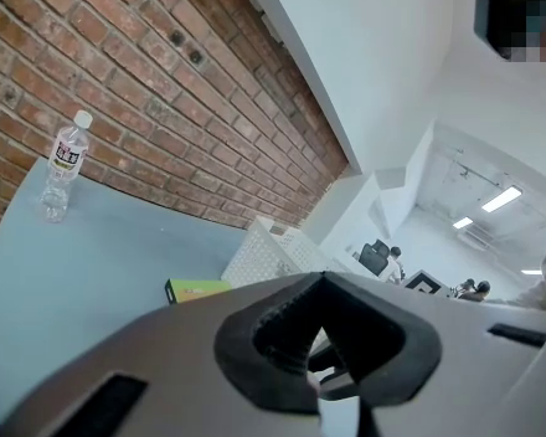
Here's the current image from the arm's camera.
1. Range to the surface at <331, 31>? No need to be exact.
It's about 38 cm away.
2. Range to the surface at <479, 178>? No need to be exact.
It's about 191 cm away.
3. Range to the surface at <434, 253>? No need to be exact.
It's about 430 cm away.
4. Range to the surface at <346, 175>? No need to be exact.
It's about 119 cm away.
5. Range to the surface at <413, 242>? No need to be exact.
It's about 472 cm away.
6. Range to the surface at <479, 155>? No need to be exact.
It's about 82 cm away.
